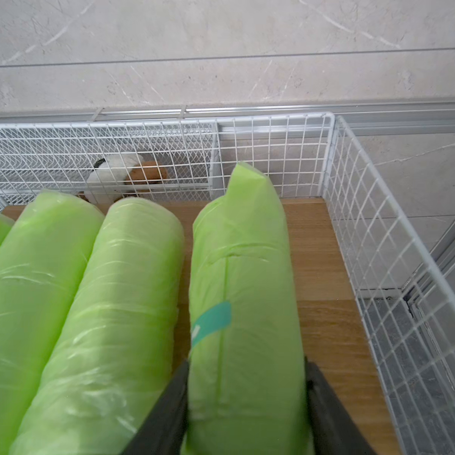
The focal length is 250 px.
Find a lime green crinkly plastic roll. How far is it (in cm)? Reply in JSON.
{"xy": [105, 376], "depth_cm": 9.6}
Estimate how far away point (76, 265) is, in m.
0.15
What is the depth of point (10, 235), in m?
0.15
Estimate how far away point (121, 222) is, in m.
0.15
